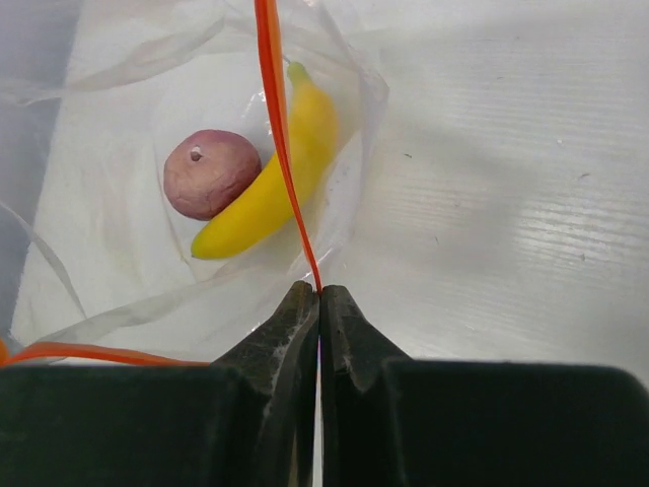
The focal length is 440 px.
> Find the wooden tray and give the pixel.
No wooden tray visible
> Find a yellow banana and give the pixel.
column 276, row 188
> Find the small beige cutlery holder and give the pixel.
Small beige cutlery holder not visible
